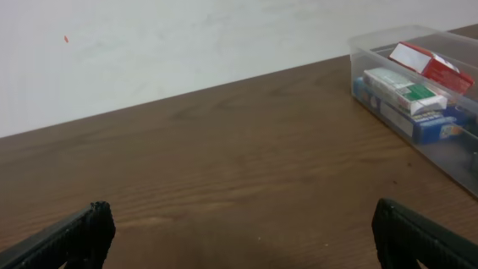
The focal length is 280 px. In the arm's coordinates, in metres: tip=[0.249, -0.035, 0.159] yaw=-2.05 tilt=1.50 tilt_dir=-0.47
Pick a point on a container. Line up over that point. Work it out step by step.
Container: at (463, 163)
Going straight down, the gripper lands: below the picture
Error right in the picture ≈ 0.222 m
Error up in the picture ≈ 0.162 m
Picture right, in the arm's axes = (cos(yaw), sin(yaw)) = (cos(-2.05), sin(-2.05)) = (-0.461, -0.887)
Picture up, in the arm's axes = (-sin(yaw), cos(yaw)) = (0.887, -0.461)
Move = error right × picture right + error up × picture up = 0.222 × (-0.461, -0.887) + 0.162 × (0.887, -0.461) = (0.041, -0.272) m
Goal = tip + move = (0.249, -0.035) + (0.041, -0.272) = (0.290, -0.307) m
Length of the move = √(0.041² + (-0.272)²) = 0.275 m
Lined up before moving (within 0.02 m)? 0.275 ≥ 0.02, so no
